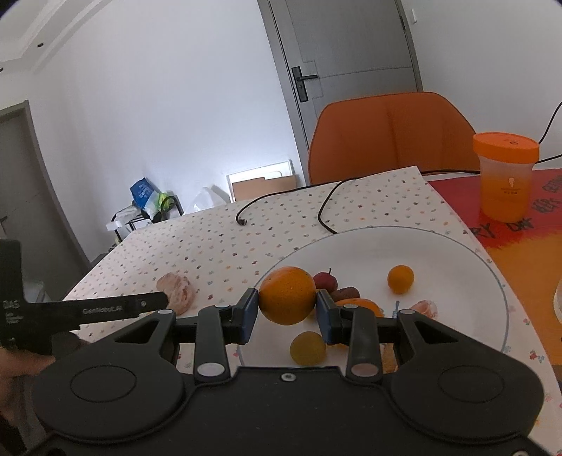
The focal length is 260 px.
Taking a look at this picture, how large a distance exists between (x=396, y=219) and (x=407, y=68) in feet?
4.897

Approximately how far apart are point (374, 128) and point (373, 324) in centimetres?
66.0

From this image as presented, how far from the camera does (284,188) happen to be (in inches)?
66.70

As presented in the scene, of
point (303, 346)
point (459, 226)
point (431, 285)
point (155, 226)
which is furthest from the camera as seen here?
point (155, 226)

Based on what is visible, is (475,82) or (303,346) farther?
(475,82)

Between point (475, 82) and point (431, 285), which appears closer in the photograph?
point (431, 285)

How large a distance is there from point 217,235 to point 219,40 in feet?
5.108

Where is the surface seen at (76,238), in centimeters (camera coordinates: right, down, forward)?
(-223.2, 6.0, 208.5)

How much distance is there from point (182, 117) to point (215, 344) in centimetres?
188.1

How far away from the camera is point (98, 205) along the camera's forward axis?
6.603 feet

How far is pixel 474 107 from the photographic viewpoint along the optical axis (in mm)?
826

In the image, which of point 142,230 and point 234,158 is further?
point 234,158

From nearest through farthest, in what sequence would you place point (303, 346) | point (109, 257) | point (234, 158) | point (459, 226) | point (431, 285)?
point (303, 346)
point (431, 285)
point (459, 226)
point (109, 257)
point (234, 158)

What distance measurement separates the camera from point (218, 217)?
0.508 m

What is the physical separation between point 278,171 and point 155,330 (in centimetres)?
170.0

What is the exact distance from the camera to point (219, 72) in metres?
1.421

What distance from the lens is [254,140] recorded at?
1.638 meters

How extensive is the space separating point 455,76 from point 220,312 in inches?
53.89

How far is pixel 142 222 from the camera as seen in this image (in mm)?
1896

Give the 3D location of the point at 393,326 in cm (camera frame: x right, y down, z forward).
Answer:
(3.8, 3.4, 8.5)

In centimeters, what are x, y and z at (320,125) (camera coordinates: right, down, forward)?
(8.2, -27.8, 63.5)

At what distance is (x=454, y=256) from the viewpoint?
19.8 cm

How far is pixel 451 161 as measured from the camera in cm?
56.1
